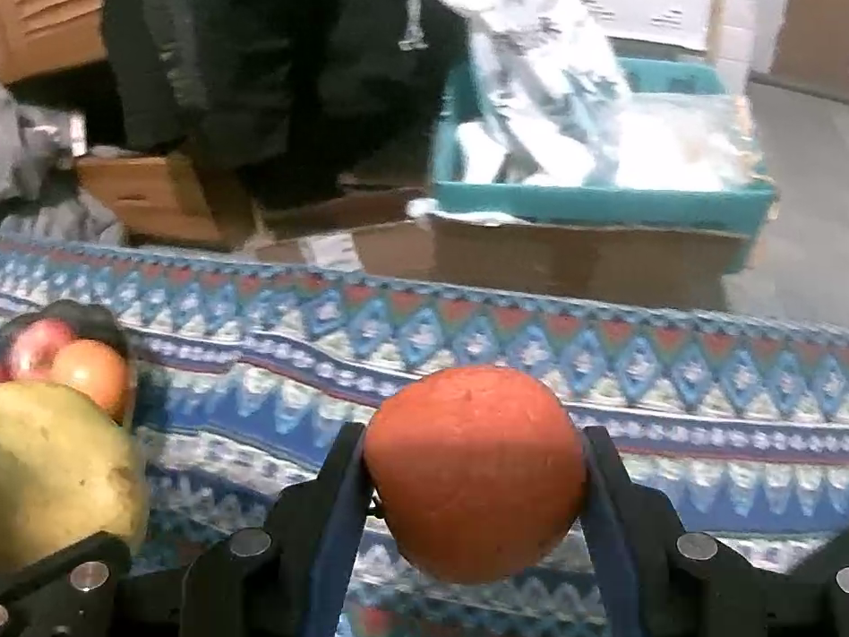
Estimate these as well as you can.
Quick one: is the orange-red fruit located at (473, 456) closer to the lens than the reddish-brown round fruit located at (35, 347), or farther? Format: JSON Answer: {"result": "closer"}
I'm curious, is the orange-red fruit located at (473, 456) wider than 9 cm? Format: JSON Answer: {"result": false}
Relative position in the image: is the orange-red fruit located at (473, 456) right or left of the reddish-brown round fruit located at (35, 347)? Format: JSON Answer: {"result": "right"}
